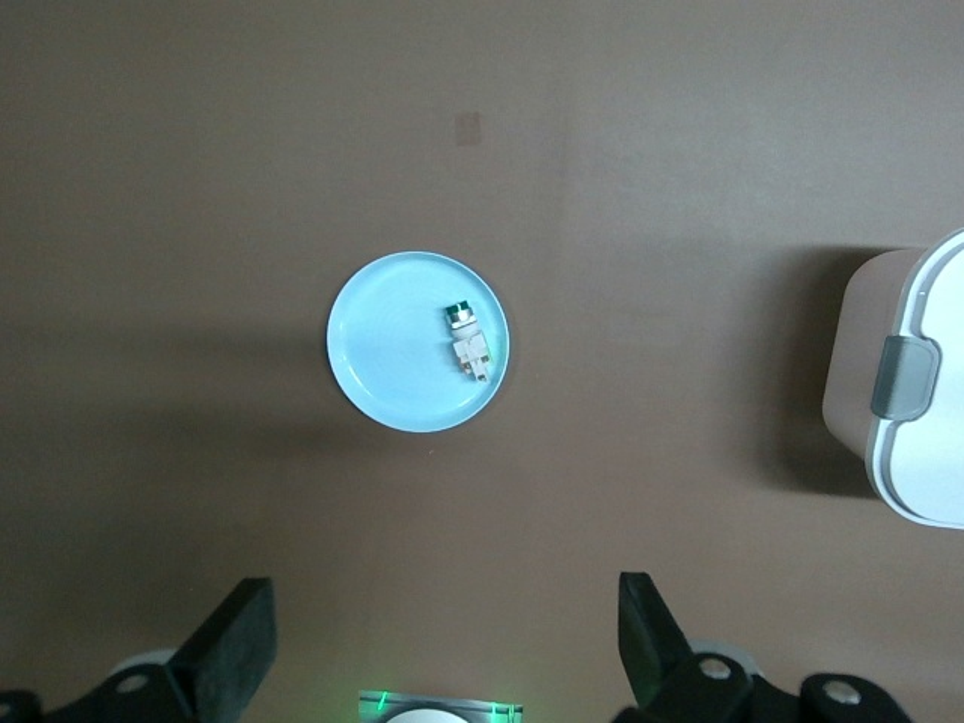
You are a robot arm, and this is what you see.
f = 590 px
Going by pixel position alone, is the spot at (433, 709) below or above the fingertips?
below

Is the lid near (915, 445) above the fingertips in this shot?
yes

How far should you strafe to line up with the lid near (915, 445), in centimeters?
right by 34.0 cm

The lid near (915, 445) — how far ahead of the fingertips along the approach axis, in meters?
0.282 m

